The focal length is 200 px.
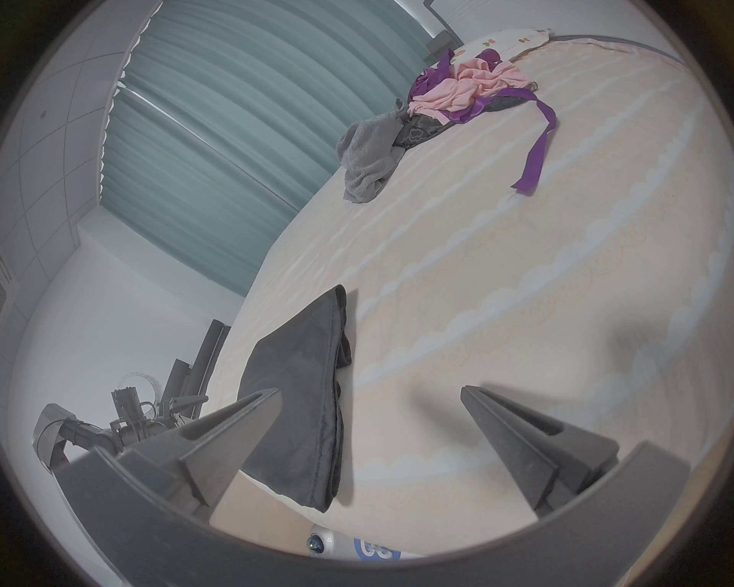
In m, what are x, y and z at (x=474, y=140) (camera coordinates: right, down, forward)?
(0.155, -0.219, 0.217)

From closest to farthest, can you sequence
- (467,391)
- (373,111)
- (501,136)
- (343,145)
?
(467,391), (501,136), (343,145), (373,111)

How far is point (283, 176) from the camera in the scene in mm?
1404

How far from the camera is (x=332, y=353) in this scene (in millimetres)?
183

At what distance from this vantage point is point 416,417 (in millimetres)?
115

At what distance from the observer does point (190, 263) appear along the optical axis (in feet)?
6.543

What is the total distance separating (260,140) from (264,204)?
0.564 meters

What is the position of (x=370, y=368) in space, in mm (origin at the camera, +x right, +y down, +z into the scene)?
(3, 64, 166)

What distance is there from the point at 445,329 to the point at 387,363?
55 millimetres

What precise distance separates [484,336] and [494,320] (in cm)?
1.2

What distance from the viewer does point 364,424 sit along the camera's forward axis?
139 millimetres

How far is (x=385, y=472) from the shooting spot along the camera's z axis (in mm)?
106

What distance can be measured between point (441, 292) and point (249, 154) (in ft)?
6.045

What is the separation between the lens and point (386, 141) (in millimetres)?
365

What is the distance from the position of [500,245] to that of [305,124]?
1.643 m

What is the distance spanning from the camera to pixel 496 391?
9.0cm

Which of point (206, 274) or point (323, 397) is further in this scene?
point (206, 274)

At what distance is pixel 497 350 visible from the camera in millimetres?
100

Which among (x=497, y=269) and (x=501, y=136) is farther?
(x=501, y=136)

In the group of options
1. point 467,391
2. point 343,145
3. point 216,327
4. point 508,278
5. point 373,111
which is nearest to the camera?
point 467,391

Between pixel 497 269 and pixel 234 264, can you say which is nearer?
pixel 497 269

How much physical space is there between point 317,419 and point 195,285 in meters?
2.829

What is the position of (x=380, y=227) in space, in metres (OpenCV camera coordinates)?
(0.020, -0.097, 0.281)
